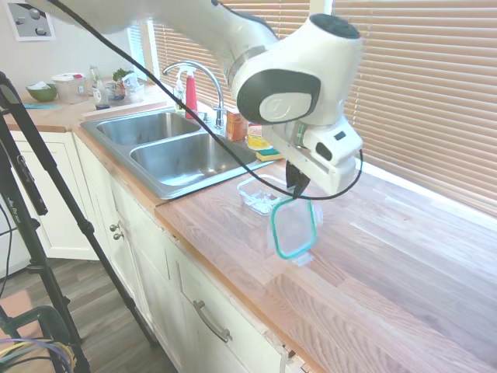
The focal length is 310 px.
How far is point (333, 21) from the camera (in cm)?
36.7
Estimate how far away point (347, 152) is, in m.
0.452
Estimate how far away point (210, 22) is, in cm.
41.1
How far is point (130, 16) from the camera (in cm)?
29.0
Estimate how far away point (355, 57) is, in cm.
38.1
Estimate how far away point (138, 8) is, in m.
0.288
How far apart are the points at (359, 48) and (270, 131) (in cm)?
23.0
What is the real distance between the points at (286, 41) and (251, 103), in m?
0.085
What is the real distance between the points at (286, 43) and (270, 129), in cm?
21.0
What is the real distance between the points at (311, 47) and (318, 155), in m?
0.169
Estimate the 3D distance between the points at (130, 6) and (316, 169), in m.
0.355
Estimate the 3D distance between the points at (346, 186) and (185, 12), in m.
0.339
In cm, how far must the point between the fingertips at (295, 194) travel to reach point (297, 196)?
1.5
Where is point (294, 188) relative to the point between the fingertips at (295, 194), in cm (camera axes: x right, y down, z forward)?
-0.6, -1.3, -2.9
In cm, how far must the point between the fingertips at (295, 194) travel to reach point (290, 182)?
3.9
